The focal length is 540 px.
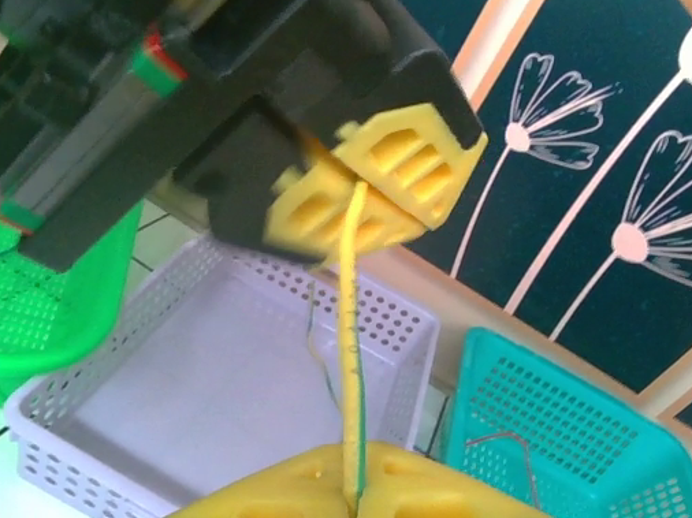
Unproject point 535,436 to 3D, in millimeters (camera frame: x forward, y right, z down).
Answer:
(580, 206, 193)

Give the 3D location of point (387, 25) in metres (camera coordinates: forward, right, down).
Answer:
(0.095, 0.007, -0.041)

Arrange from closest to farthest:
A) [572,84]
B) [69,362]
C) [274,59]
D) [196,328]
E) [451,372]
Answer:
[274,59] < [69,362] < [572,84] < [196,328] < [451,372]

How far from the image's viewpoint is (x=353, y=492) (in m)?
0.071

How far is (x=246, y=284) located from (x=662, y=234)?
428 millimetres

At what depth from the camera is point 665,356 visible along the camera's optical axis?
552 millimetres

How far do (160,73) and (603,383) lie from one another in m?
0.622

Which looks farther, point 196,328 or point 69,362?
point 196,328

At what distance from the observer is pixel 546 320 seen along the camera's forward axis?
1.917 ft

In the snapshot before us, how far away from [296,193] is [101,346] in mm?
356

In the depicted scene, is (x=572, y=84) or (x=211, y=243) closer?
(x=572, y=84)

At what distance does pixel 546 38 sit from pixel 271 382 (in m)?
0.403

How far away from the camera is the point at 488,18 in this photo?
0.493 metres

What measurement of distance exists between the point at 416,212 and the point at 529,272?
1.571 ft

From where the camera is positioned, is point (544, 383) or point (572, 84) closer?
point (572, 84)

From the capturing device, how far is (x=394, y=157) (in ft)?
0.344

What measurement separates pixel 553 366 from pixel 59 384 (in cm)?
45.8

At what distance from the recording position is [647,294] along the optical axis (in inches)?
21.06

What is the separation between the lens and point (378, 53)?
0.271ft

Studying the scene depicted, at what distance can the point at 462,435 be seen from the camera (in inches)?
16.71

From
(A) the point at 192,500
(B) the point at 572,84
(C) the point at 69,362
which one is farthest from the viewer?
(B) the point at 572,84

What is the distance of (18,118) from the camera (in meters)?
0.083

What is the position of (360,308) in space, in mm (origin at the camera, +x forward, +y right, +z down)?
(600, 16, 55)
